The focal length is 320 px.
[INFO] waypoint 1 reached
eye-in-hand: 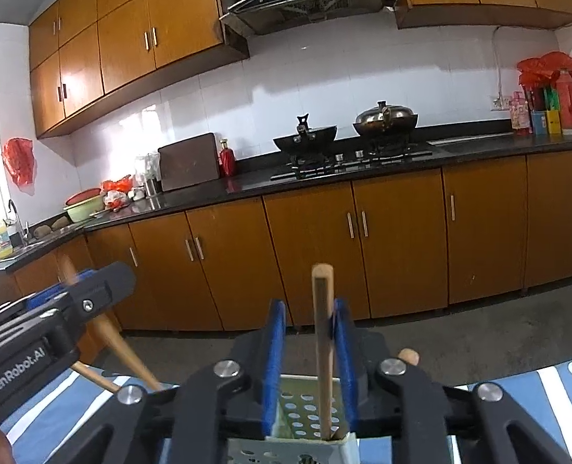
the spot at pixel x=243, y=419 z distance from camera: 6 cm.
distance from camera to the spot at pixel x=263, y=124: 182 cm.
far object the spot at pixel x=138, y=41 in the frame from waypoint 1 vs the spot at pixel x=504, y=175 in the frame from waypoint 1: The spot at pixel x=138, y=41 in the frame from waypoint 1.
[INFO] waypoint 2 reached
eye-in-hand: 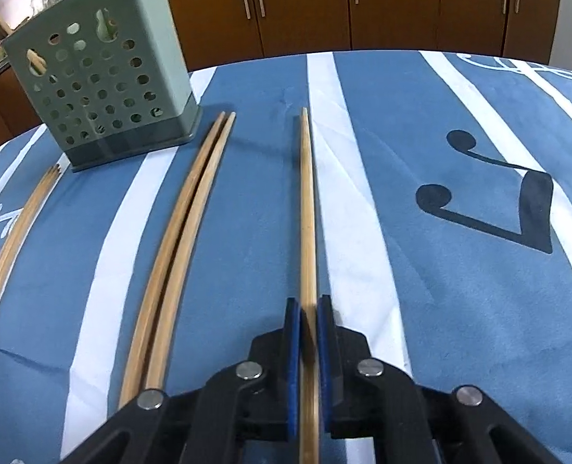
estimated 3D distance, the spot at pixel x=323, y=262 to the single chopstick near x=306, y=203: 3 cm.
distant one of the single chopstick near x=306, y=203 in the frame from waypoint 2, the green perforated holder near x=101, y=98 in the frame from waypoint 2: The green perforated holder.
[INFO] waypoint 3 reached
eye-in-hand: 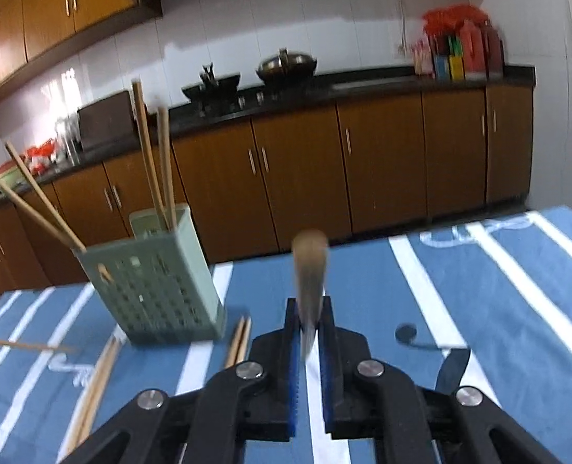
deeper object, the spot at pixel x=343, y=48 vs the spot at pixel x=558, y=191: The spot at pixel x=343, y=48.
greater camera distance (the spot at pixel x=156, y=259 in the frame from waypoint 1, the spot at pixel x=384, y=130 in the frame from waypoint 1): The spot at pixel x=156, y=259 in the frame from waypoint 1.
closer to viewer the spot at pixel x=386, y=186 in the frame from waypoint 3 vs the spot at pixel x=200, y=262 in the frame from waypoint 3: The spot at pixel x=200, y=262 in the frame from waypoint 3.
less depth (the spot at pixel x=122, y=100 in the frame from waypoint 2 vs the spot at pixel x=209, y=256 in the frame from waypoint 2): The spot at pixel x=209, y=256 in the frame from waypoint 2.
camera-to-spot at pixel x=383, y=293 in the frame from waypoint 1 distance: 141 cm.
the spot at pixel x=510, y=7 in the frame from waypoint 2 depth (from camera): 95 cm.
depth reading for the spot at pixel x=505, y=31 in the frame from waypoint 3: 131 cm.
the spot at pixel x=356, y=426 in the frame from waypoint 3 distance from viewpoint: 7 cm.
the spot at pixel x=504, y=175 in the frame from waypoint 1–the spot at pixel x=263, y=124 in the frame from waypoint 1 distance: 133 cm.
